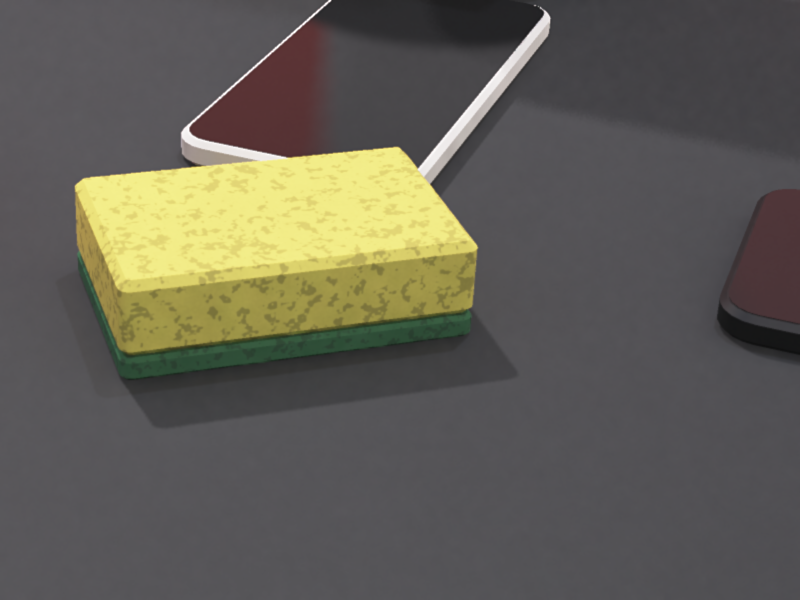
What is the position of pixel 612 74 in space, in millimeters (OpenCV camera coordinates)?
(68, -72, 592)

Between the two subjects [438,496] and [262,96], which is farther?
[262,96]

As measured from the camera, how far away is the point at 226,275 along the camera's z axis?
41.7 cm

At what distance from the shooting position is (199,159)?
51.6cm

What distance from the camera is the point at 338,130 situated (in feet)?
1.722

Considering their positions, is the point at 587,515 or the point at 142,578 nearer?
the point at 142,578

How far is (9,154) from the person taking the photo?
0.519 metres

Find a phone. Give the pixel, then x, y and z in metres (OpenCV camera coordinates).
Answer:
(372, 82), at (-0.008, -0.065, 0.555)

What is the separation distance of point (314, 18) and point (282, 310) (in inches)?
7.68

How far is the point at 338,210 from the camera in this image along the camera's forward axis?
445 millimetres

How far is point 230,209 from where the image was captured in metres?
0.442

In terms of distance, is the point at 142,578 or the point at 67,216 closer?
the point at 142,578

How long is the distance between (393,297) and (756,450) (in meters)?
0.090

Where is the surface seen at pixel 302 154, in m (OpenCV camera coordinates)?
(-0.027, -0.040, 0.510)

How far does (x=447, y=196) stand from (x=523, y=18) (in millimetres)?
118

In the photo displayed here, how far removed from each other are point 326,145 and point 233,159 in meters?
0.026

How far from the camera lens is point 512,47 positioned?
58.5cm

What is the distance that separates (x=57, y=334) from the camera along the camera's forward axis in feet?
1.437
